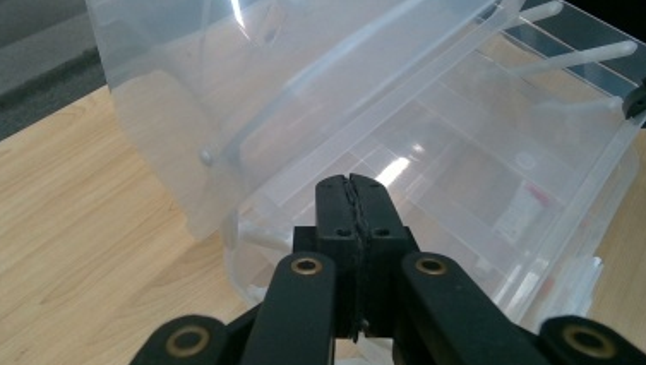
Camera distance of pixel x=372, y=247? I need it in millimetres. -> It's about 81 millimetres away.
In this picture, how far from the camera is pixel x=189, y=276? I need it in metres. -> Approximately 0.321 metres.
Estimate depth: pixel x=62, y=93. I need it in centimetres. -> Its depth is about 116.0 centimetres.
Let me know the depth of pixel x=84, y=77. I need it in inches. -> Somewhere near 47.4 inches.
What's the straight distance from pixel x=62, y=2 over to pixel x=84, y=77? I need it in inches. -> Estimated: 17.1 inches.
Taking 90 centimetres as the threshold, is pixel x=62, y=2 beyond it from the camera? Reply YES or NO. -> YES.
